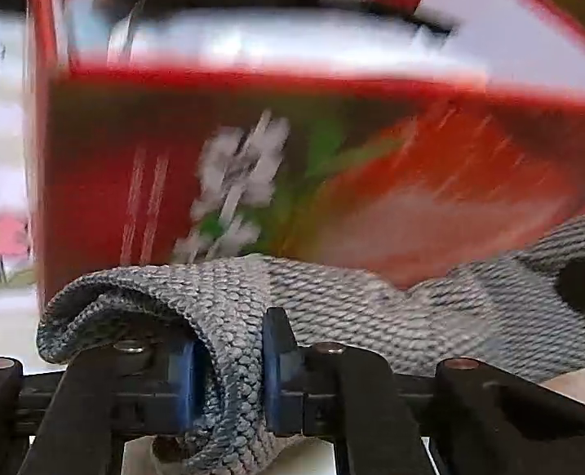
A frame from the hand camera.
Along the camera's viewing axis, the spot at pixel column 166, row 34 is 23.3 centimeters out.
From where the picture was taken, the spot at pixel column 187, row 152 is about 17.9 centimeters away.
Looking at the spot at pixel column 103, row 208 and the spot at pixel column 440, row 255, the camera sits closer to the spot at pixel column 103, row 208.
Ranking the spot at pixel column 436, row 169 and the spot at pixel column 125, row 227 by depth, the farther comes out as the spot at pixel column 436, row 169.
